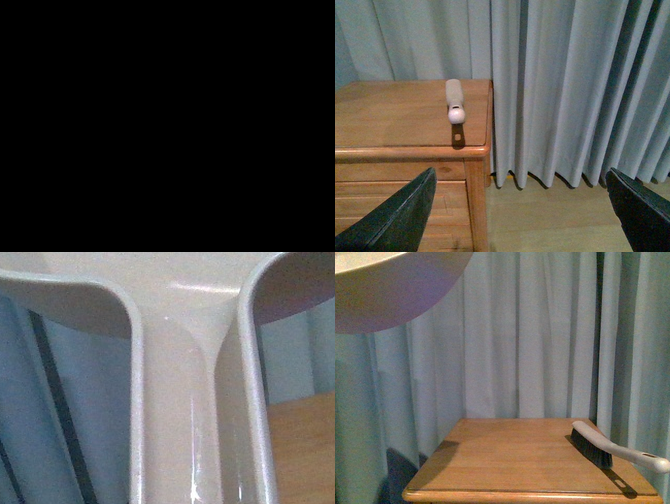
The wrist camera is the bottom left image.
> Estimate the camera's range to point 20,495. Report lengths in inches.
30.7 in.
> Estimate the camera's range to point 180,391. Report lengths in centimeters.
10.5 cm.
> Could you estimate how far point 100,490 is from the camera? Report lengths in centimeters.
77.2 cm.
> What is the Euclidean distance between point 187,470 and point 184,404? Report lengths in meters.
0.018 m.
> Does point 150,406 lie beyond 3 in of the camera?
Yep.
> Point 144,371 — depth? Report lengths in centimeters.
9.3 cm.
